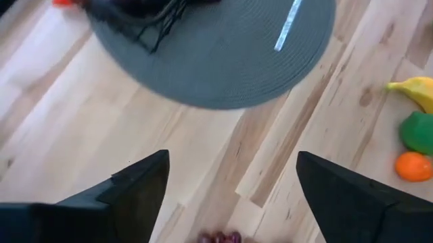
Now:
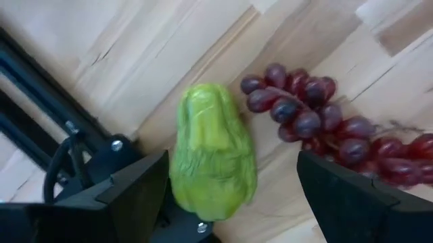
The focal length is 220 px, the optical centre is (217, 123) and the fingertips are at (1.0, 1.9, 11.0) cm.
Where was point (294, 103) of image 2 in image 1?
out of view
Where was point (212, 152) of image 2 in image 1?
out of view
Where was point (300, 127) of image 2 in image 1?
out of view
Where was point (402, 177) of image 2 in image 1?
out of view
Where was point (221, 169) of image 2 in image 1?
out of view
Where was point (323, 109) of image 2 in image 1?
out of view
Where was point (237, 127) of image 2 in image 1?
out of view
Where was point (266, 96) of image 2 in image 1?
out of view
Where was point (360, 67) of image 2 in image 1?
[249, 217]
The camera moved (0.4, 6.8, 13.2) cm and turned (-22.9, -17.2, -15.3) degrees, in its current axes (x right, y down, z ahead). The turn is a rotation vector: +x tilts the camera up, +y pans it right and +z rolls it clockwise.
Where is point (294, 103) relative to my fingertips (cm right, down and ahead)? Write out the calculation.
In image 1: out of view, so can't triangulate
Estimated depth ~ 14.8 cm
Right of the camera = (x - centre x) * depth / focal length = (294 - 217) * 14.8 / 220 = 5.2 cm
Down from the camera = (y - centre y) * depth / focal length = (103 - 123) * 14.8 / 220 = -1.3 cm
From the fingertips = (right, down, depth) - fingertips = (5.2, -1.3, 14.8) - (1.0, 1.9, 11.0) = (4.2, -3.2, 3.8) cm
Would the fingertips close on that exact spot? no
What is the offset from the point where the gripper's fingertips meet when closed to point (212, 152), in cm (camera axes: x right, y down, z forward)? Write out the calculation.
In image 1: out of view, so can't triangulate
Estimated depth ~ 14.9 cm
Right of the camera = (x - centre x) * depth / focal length = (212 - 217) * 14.9 / 220 = -0.3 cm
Down from the camera = (y - centre y) * depth / focal length = (152 - 123) * 14.9 / 220 = 2.0 cm
From the fingertips = (right, down, depth) - fingertips = (-0.3, 2.0, 14.9) - (1.0, 1.9, 11.0) = (-1.3, 0.1, 3.9) cm
Would the fingertips close on that exact spot? no
